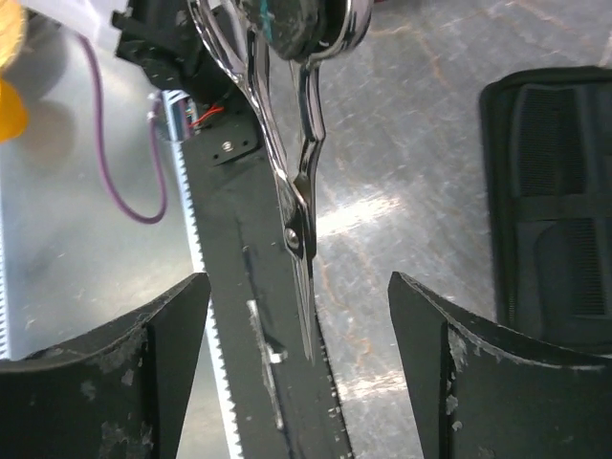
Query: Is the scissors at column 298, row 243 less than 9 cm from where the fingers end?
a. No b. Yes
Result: b
